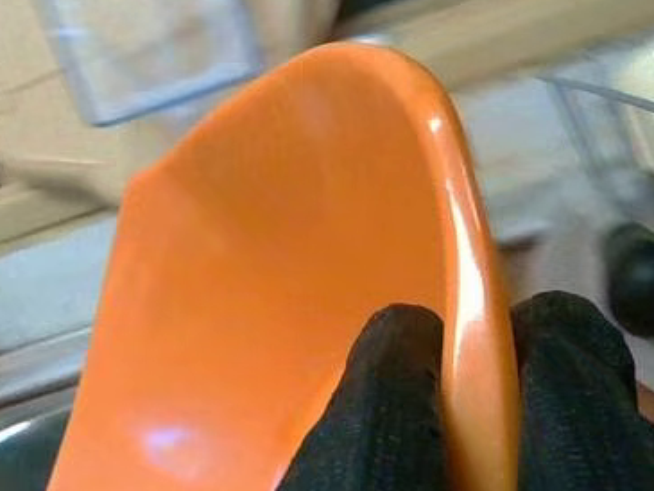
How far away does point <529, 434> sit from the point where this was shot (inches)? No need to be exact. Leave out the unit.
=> 3
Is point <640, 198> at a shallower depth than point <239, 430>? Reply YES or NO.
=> NO
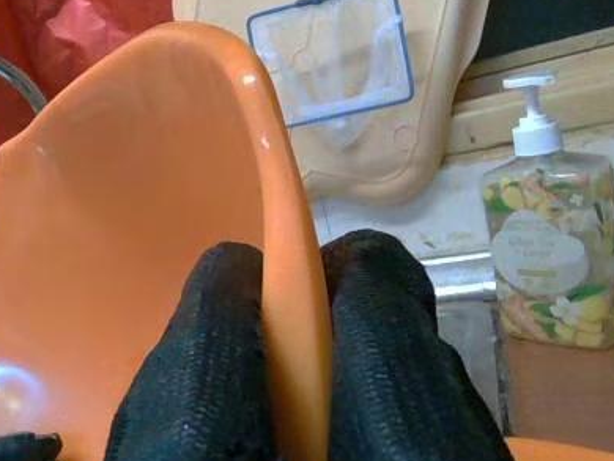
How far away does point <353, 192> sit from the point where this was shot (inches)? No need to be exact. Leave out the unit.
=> 23
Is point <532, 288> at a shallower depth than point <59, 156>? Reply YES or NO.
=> NO
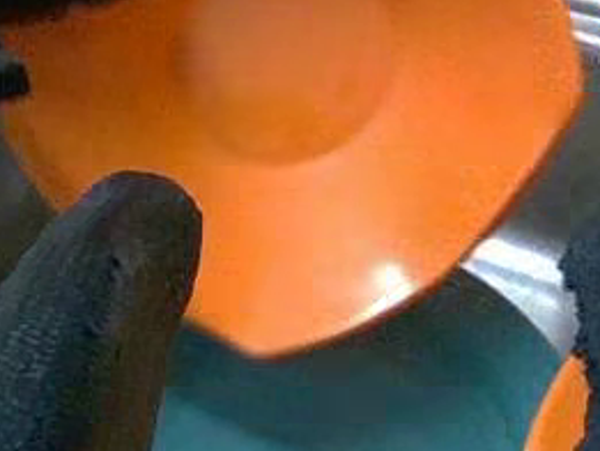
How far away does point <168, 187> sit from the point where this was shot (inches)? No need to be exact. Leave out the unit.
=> 4
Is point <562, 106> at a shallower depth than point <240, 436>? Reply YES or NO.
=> YES
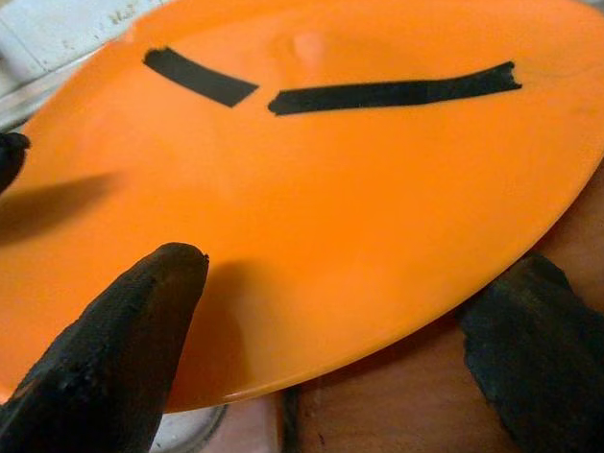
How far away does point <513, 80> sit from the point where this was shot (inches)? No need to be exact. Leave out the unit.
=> 5
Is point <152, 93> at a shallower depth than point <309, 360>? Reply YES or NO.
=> NO
